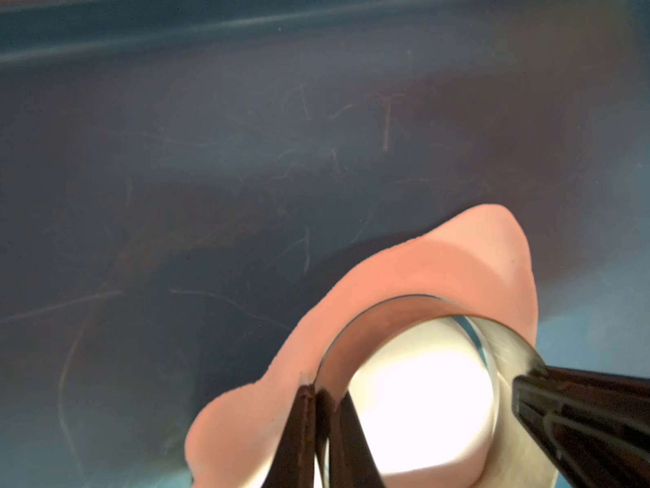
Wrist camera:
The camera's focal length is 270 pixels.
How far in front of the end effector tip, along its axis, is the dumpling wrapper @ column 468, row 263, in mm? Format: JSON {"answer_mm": 38}
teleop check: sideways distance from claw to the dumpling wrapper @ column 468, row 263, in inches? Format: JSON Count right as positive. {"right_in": 2.4}
